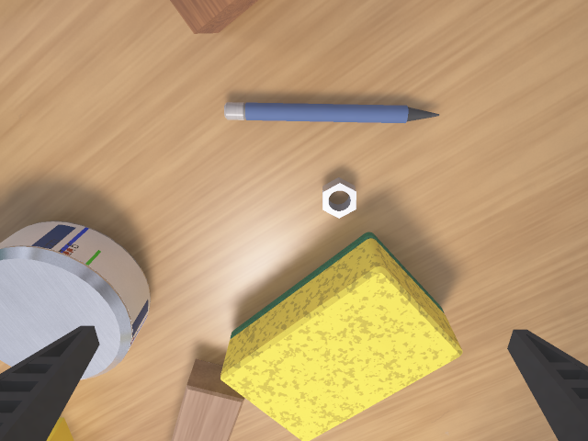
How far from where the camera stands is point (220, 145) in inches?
7.42

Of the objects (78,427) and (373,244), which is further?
(78,427)

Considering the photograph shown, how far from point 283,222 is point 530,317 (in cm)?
15.4

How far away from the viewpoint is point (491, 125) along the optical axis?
0.180 metres

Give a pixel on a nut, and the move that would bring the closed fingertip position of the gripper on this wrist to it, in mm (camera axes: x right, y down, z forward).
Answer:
(344, 206), offset (23, -35, 101)

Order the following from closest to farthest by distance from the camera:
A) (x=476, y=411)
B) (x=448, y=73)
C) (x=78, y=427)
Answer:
(x=448, y=73), (x=476, y=411), (x=78, y=427)

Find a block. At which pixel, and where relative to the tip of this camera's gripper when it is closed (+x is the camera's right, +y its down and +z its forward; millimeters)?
(207,406), offset (-54, 83, 140)

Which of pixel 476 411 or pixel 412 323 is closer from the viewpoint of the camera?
pixel 412 323

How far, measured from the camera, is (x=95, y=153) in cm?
19.2

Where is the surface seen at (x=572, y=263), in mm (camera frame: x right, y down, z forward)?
(149, 23, 210)

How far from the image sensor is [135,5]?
0.164m

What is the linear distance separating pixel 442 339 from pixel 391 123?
106mm

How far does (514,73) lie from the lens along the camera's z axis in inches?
6.71

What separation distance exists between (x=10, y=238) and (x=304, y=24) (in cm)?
17.2

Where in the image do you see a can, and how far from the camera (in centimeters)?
(69, 292), 18.6 centimeters

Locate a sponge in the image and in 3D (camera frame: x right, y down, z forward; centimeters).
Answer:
(339, 341), at (2.2, 5.9, 19.2)

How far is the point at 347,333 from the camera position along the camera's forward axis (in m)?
0.190

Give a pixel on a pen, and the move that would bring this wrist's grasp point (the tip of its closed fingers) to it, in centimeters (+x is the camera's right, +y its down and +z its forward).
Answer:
(323, 112), offset (1.1, -7.5, 7.8)

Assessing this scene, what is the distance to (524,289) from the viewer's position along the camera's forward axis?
0.219 metres

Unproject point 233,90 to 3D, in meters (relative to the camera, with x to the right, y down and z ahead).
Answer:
(-0.027, -0.059, 0.177)

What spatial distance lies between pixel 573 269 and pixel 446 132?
0.109m

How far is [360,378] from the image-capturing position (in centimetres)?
20.3
